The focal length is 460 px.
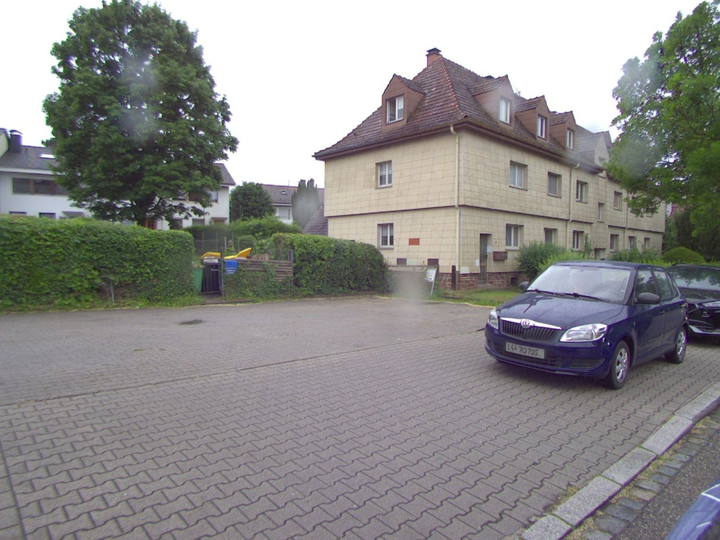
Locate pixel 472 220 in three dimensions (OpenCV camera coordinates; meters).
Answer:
(4.39, -1.86, 18.00)

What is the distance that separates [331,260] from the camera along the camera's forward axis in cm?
1644

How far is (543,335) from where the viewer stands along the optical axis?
535cm

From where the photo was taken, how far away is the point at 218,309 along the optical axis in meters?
11.3

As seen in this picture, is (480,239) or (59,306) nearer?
(59,306)

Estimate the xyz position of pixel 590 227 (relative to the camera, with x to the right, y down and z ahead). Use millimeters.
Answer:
(13032, -2312, 26312)

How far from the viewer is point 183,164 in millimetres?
25648

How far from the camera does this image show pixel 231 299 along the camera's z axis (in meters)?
13.1

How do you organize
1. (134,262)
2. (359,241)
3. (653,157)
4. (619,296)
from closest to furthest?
(619,296), (134,262), (653,157), (359,241)

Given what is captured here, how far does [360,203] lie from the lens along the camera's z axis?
21268 millimetres

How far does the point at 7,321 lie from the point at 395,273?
12.5 metres

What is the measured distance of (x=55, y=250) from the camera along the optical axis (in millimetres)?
10573

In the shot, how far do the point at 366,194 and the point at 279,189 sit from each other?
1623 inches

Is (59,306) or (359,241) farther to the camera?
(359,241)

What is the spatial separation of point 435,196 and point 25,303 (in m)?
13.8

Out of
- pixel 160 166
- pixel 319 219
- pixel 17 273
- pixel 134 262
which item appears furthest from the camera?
pixel 319 219

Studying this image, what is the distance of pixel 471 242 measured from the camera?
1801cm

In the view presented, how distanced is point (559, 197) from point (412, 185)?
343 inches

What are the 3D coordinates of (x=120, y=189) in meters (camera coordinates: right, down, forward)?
(-15.84, -5.09, 29.82)

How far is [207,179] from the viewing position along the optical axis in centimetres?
2612

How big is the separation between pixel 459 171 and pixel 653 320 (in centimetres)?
1222

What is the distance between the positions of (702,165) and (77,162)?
29101 mm

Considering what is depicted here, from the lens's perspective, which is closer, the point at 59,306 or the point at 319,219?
the point at 59,306
